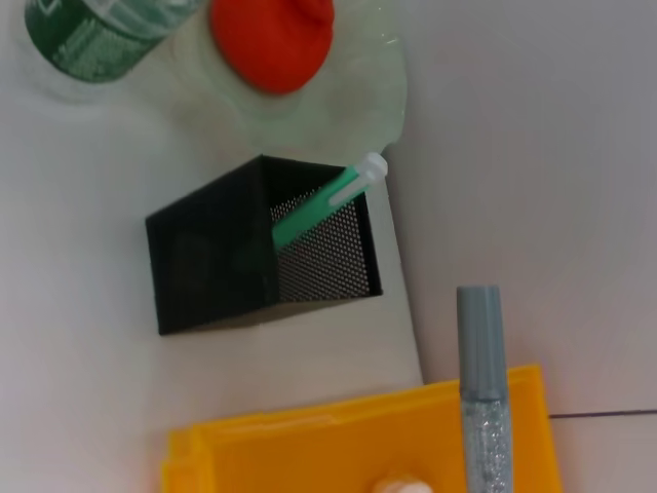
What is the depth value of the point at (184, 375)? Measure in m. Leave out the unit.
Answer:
0.358
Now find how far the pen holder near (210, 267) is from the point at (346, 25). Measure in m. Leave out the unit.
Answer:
0.268
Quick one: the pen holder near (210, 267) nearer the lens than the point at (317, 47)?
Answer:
yes
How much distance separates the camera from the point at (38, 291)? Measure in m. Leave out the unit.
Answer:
0.313
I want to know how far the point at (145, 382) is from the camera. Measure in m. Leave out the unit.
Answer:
0.340
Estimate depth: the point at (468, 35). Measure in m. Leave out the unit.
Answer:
0.478
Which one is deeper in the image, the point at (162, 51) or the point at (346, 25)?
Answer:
point at (346, 25)
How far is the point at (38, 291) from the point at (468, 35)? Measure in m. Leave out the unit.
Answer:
0.351
